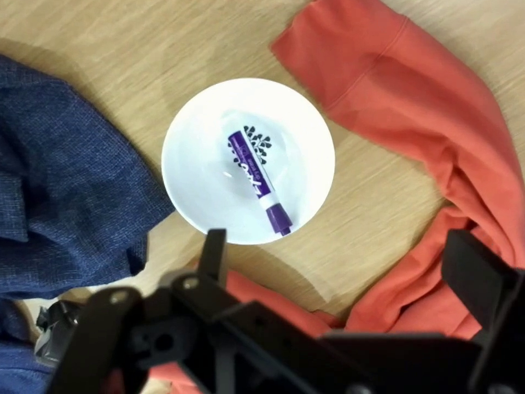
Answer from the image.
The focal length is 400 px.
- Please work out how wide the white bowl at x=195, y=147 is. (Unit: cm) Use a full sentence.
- Width-wise, the white bowl at x=195, y=147 comes in at 14.7 centimeters.
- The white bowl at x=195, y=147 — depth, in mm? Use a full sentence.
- The camera sees the white bowl at x=195, y=147 at a depth of 377 millimeters.
